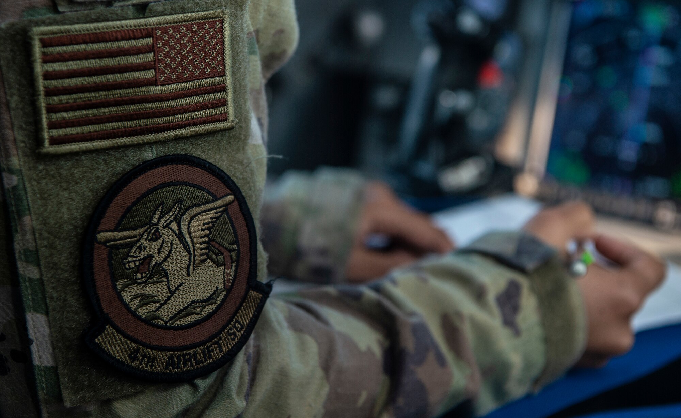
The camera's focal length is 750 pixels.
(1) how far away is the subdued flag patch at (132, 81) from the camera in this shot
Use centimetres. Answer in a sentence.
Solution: The subdued flag patch at (132, 81) has a depth from the camera of 32.9 centimetres.
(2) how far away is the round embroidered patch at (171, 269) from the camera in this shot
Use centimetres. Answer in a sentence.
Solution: The round embroidered patch at (171, 269) has a depth from the camera of 35.0 centimetres.
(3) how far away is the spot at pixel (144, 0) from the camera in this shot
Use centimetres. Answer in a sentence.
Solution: The spot at pixel (144, 0) has a depth from the camera of 33.3 centimetres.
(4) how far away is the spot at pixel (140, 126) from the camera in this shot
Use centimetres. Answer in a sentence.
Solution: The spot at pixel (140, 126) has a depth from the camera of 33.5 centimetres.
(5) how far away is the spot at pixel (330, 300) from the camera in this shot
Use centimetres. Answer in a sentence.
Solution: The spot at pixel (330, 300) has a depth from the camera of 45.6 centimetres.
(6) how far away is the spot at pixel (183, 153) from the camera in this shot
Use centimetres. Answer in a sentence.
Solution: The spot at pixel (183, 153) has a depth from the camera of 34.7 centimetres.
